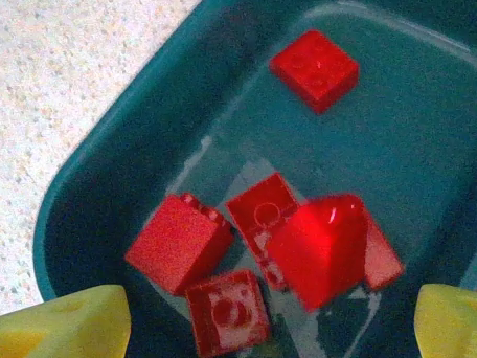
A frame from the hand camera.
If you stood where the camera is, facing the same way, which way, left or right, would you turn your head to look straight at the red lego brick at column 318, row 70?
right
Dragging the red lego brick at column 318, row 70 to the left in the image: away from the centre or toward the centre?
toward the centre
